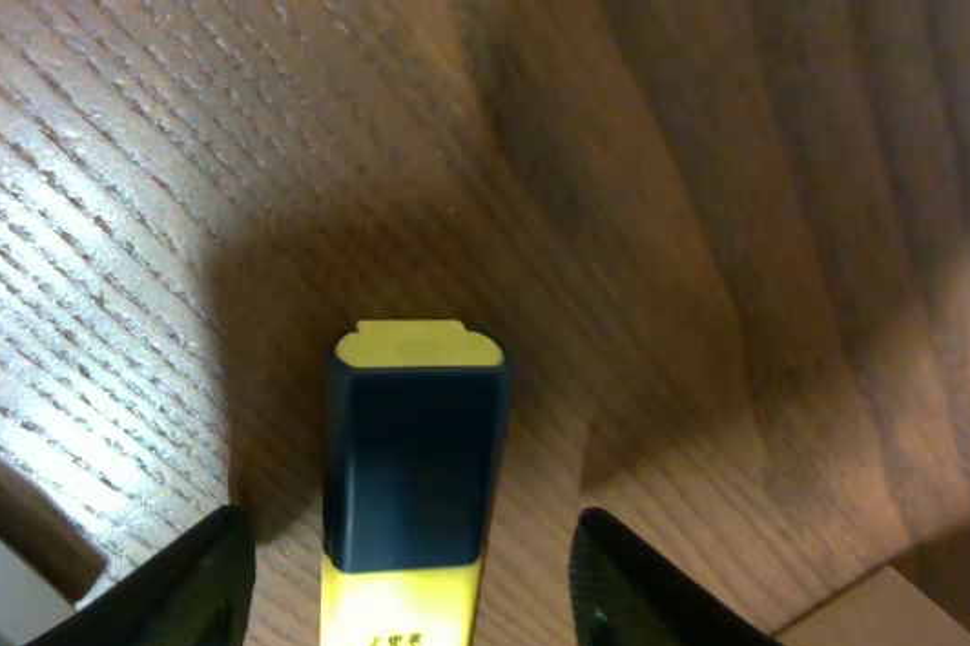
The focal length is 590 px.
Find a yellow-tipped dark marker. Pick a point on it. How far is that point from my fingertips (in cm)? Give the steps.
Where the fingertips would meet: pixel (401, 539), depth: about 9.5 cm
Yellow-tipped dark marker: pixel (416, 371), depth: about 7.2 cm
Ahead = object depth - fingertip depth = 7.2 - 9.5 = -2.3 cm
Right of the fingertips: about 0.2 cm
Down from the fingertips: about -2.9 cm
Straight-line distance = sqrt(ahead^2 + right^2 + down^2) = sqrt((-2.3)^2 + 0.2^2 + (-2.9)^2) = 3.7 cm
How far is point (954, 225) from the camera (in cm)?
9.5
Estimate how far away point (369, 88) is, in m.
0.074
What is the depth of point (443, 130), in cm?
7.7
